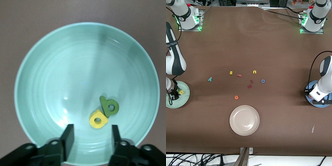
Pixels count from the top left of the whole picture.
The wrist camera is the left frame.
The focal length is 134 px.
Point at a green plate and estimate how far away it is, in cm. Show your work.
Location: (42, 69)
Endpoints: (26, 56), (149, 130)
Size in the image = √((149 − 26)² + (130 − 56)²) = 144 px
Real size ≈ 19.7 cm
Depth = focal length × real size / size in the image = 134 × 19.7 / 144 = 18.3 cm
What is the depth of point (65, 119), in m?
0.201
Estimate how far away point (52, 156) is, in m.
0.093
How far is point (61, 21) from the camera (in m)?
0.200
